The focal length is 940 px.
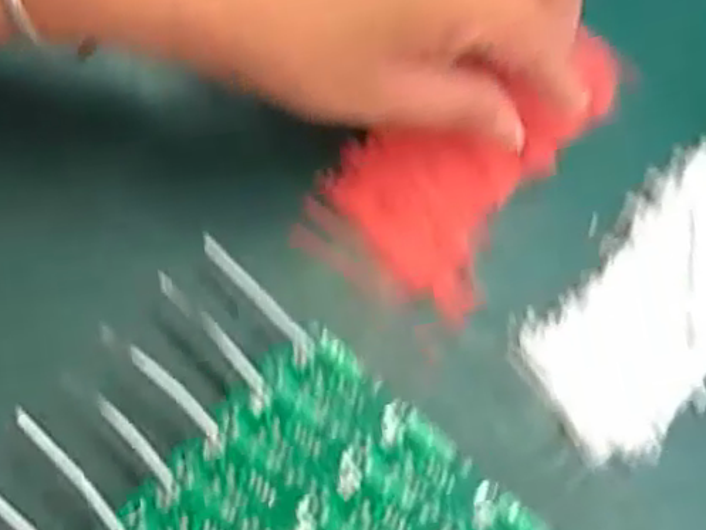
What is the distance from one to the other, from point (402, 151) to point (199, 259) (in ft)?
0.246

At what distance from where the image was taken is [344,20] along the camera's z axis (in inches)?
9.42

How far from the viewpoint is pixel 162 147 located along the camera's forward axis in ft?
1.047

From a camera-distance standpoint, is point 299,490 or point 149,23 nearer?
point 149,23

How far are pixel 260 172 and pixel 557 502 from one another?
14.3 cm

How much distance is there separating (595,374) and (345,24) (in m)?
0.137

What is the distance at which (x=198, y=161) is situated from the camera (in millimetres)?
317

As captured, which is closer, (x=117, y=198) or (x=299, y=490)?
(x=299, y=490)

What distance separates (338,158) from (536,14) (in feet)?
0.252

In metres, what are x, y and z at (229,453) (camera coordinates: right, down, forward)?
(-0.037, 0.056, 0.273)

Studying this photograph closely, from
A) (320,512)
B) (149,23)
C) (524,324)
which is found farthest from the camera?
(524,324)

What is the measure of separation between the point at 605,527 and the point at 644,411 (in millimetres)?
38

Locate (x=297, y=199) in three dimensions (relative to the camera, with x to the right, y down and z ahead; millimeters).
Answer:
(-18, -21, 309)

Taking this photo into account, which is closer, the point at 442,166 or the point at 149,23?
the point at 149,23

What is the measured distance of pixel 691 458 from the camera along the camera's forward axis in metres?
0.300

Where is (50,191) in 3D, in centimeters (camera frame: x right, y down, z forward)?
(-10.3, -2.5, 31.5)

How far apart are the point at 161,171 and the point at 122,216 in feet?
0.067

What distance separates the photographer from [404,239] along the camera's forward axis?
12.19 inches

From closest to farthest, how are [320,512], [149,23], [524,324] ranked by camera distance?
[149,23] → [320,512] → [524,324]

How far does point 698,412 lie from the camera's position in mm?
304

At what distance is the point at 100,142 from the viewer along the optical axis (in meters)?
0.320

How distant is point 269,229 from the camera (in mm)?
307

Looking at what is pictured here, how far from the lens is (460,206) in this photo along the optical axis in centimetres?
31.2
